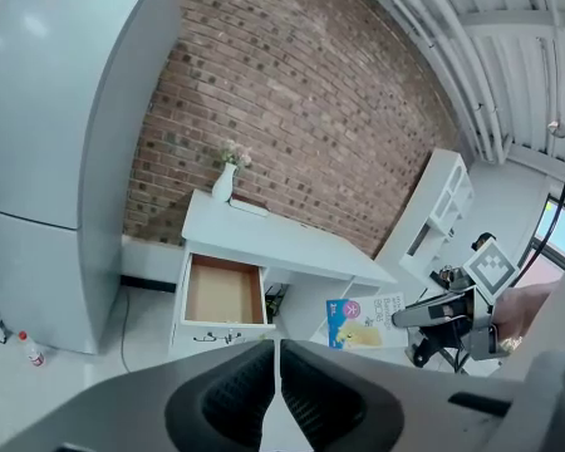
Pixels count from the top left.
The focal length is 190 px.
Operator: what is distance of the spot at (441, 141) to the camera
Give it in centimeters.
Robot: 187.0cm
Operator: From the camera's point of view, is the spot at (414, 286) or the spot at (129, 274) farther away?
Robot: the spot at (414, 286)
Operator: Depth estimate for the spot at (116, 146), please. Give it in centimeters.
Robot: 59.1cm
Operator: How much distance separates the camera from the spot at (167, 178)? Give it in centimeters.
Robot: 103.1cm
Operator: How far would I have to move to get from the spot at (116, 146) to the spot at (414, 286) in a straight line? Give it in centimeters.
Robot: 240.4cm
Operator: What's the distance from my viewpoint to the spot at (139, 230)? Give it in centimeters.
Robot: 106.8cm
